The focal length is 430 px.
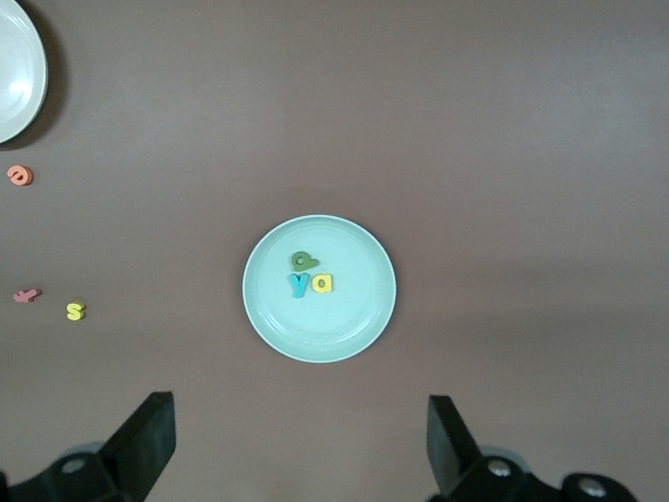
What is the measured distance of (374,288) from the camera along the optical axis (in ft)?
1.877

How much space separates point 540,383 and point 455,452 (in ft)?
1.848

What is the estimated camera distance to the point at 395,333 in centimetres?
59.2

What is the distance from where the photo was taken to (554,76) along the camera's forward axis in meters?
0.527

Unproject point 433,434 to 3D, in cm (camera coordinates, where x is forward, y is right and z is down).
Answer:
(14.0, 3.2, 6.0)

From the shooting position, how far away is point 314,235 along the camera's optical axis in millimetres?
565

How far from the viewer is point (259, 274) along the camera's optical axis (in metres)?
0.570

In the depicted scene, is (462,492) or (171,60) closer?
(462,492)

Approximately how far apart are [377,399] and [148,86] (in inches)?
20.43

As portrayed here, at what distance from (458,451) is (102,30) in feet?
2.040

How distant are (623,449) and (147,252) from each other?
725 millimetres

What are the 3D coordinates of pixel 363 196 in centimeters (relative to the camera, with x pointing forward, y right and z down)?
(56.0, 3.8, -7.1)

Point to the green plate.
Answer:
[353,325]

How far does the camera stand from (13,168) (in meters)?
0.561

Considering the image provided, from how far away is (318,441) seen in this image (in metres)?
0.625

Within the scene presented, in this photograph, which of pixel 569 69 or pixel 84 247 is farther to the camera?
pixel 84 247

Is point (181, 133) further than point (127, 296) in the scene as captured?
No

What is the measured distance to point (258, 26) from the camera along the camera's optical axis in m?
0.525
